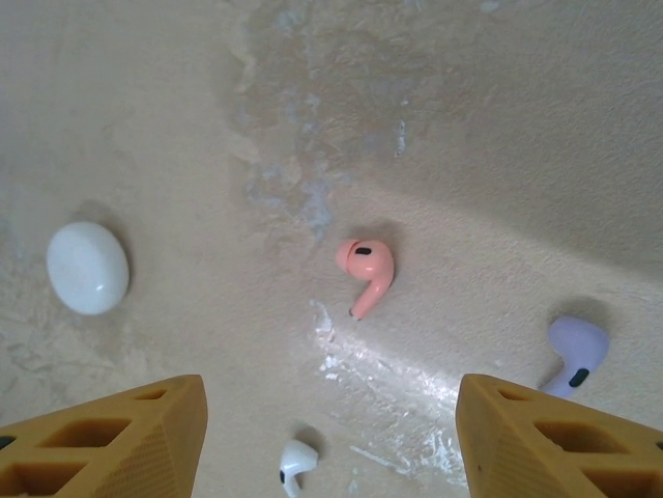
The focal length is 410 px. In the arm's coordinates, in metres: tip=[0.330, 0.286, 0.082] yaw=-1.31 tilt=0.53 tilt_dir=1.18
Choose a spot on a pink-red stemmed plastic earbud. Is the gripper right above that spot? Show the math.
Pink-red stemmed plastic earbud: pixel (367, 259)
Where the gripper would land: (410, 319)
Error right in the picture ≈ -0.011 m
Error up in the picture ≈ 0.024 m
Picture right, in the arm's axes = (cos(yaw), sin(yaw)) = (cos(-1.31), sin(-1.31)) = (0.258, -0.966)
Picture up, in the arm's axes = (-sin(yaw), cos(yaw)) = (0.966, 0.258)
Move = error right · picture right + error up · picture up = -0.011 · (0.258, -0.966) + 0.024 · (0.966, 0.258) = (0.020, 0.017) m
Target = tip + move = (0.330, 0.286) + (0.020, 0.017) = (0.350, 0.303) m
Distance to move = √(0.020² + 0.017²) = 0.026 m
Lined up (within 0.02 m)? 0.026 ≥ 0.02, so no
